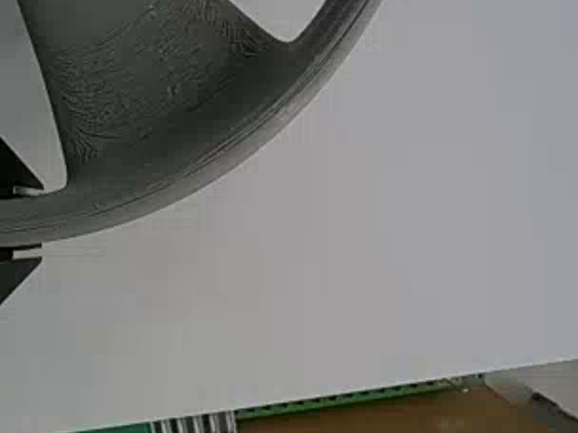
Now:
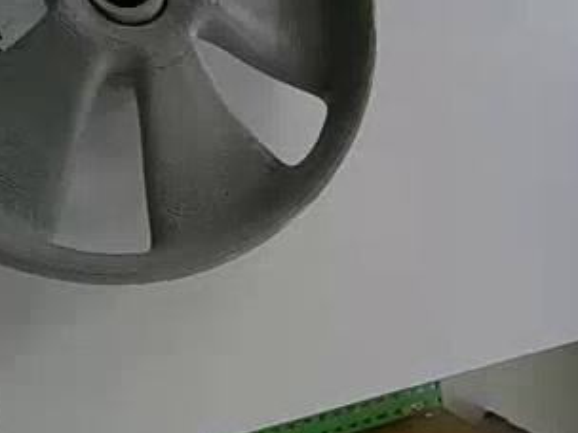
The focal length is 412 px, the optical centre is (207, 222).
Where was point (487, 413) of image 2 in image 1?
[536, 394]
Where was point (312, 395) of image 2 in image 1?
[289, 381]
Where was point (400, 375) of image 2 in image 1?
[400, 368]
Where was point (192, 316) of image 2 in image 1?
[151, 280]
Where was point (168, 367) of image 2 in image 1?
[121, 334]
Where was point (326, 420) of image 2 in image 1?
hidden
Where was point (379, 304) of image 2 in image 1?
[382, 284]
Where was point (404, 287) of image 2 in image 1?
[417, 266]
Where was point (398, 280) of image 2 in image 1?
[410, 256]
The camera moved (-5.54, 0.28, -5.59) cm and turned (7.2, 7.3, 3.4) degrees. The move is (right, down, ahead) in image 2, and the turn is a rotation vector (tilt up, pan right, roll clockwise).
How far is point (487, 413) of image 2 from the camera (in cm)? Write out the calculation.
Match in image 1: (536, 394)
Lens distortion: small
Without the rotation = (536, 394) rotated by (-7.2, -7.3, -3.4) degrees = (483, 421)
Shift in y = 421 − 413 = 8 px, too small to triangulate
Depth by eye ≈ 145.2 cm
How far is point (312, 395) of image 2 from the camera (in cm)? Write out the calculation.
Match in image 1: (289, 381)
Lens distortion: small
Without the rotation = (289, 381) rotated by (-7.2, -7.3, -3.4) degrees = (250, 436)
Shift in x = 250 − 312 = -62 px
Pixels from centre = 250 − 207 = 43 px
Depth = (focal length × move right − pixels from centre × move ahead) / shift = (412 × (-5.54) − 43 × (-5.59)) / (-62) = (-2282.48 − (-240.37)) / (-62) = -2042.11 / (-62) = 32.9 cm
